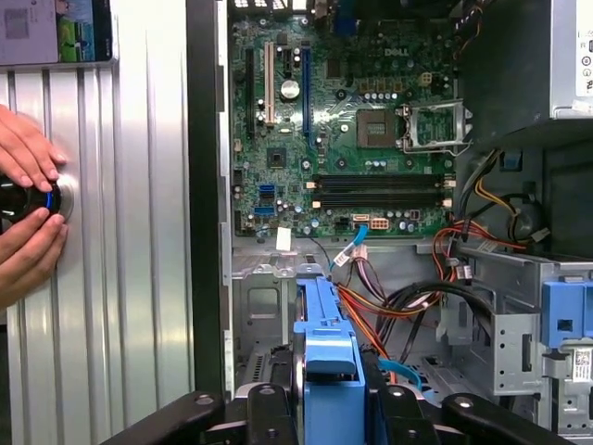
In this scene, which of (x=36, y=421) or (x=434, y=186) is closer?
(x=434, y=186)

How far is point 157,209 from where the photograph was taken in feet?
1.383

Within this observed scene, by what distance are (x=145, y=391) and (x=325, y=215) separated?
29.8 centimetres

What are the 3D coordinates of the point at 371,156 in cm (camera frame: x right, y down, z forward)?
(8.2, -7.8, 40.2)

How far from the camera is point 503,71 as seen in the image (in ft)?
1.050

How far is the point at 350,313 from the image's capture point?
1.192 ft

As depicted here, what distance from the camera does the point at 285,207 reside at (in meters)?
0.400

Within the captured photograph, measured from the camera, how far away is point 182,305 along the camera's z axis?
0.426 m

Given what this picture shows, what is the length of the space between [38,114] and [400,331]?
48.5 centimetres

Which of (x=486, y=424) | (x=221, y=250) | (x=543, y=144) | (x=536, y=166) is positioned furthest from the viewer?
(x=536, y=166)

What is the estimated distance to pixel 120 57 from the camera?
0.413m

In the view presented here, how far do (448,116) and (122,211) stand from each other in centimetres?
38.3

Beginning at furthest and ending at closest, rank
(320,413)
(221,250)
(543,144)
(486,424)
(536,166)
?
(536,166) > (543,144) > (221,250) > (320,413) > (486,424)

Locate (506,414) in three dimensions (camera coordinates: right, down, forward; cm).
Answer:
(5.8, 5.1, 9.9)

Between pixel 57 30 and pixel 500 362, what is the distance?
0.537 m

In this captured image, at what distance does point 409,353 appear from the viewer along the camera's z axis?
40.9cm

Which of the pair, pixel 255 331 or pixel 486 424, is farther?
pixel 255 331

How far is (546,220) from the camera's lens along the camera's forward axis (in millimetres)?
405

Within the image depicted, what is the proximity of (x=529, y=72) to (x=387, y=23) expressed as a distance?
0.564ft

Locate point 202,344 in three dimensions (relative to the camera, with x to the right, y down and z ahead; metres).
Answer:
(-0.065, 0.081, 0.253)

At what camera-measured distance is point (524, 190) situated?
41.4 cm

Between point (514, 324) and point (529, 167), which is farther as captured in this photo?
point (529, 167)

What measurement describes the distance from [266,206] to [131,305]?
19.9 cm
